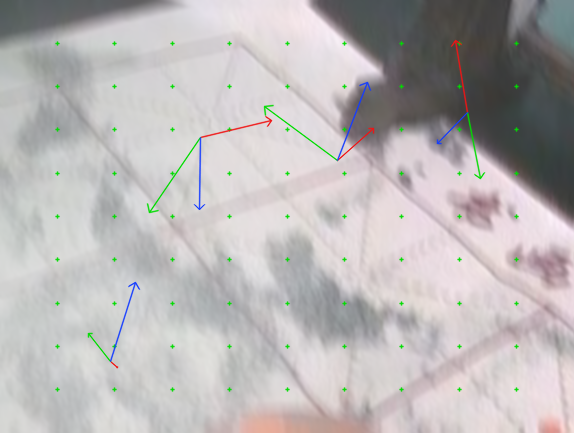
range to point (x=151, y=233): 0.32 m
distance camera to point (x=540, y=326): 0.31 m
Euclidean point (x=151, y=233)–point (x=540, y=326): 0.14 m
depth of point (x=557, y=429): 0.28 m
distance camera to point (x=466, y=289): 0.33 m
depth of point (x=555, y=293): 0.33 m
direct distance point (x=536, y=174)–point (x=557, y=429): 0.13 m
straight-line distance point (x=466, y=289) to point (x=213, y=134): 0.12 m
